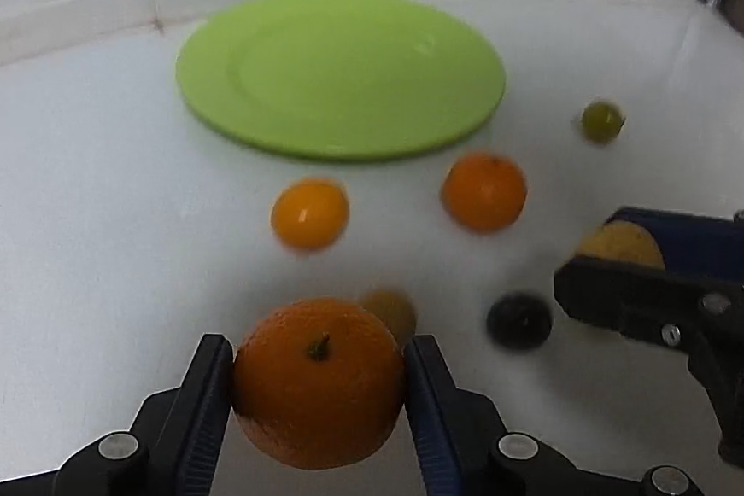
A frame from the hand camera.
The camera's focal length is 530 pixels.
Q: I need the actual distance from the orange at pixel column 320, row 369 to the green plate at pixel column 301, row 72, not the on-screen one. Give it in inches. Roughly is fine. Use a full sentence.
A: The orange at pixel column 320, row 369 and the green plate at pixel column 301, row 72 are 11 inches apart.
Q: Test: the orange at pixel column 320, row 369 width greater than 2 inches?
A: No
